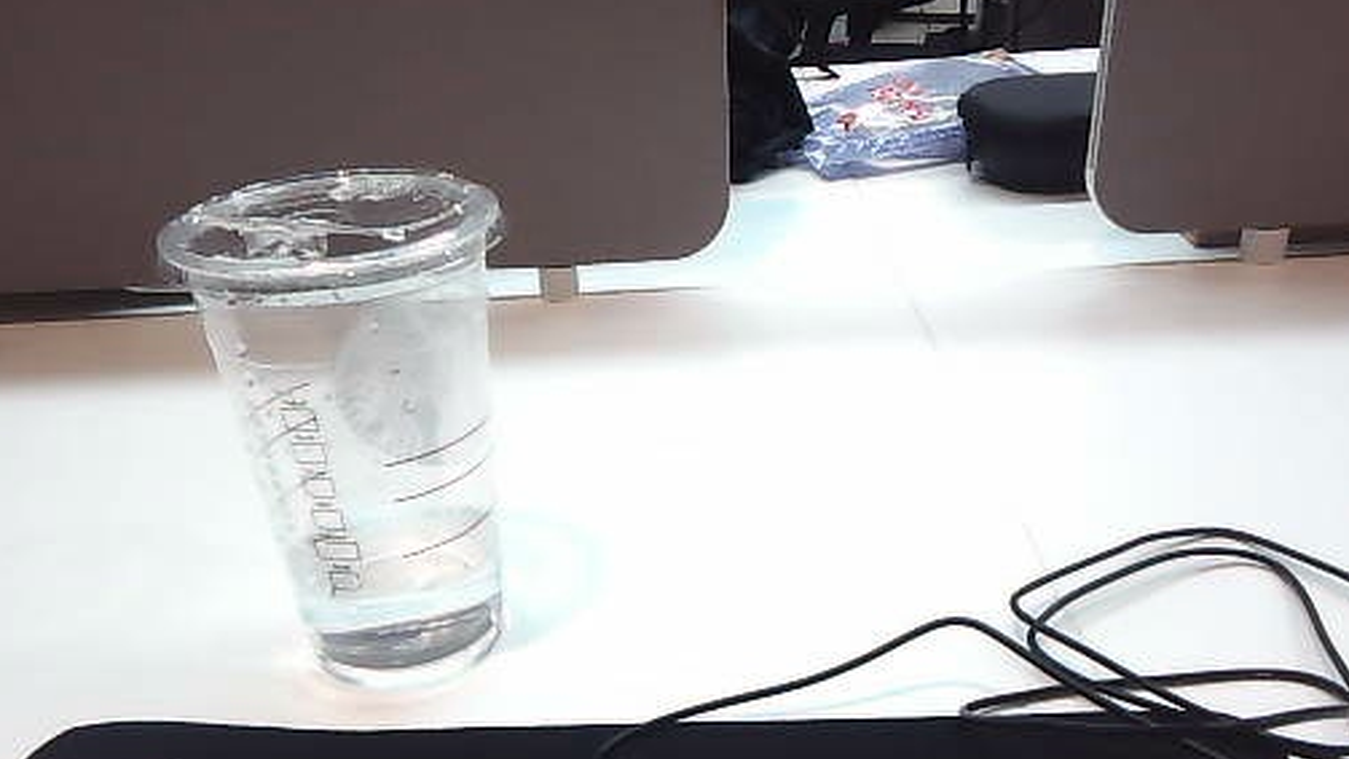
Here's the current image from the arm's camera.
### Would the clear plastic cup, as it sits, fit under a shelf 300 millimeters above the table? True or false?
true

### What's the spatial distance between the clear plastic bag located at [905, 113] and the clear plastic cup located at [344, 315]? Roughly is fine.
about 791 millimeters

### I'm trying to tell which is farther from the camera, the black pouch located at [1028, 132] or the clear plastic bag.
the clear plastic bag

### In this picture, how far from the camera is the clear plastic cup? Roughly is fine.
about 324 millimeters

